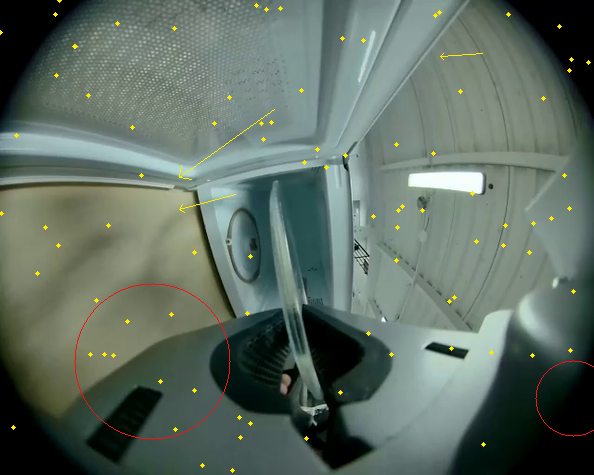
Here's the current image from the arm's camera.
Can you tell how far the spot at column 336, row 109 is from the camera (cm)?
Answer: 7.8 cm
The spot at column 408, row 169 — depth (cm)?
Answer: 197.2 cm
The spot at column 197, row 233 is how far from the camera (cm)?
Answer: 21.4 cm
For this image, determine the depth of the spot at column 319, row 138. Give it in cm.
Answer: 12.0 cm
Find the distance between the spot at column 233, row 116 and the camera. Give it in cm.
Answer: 7.5 cm
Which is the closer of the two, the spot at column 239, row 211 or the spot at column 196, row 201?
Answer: the spot at column 196, row 201
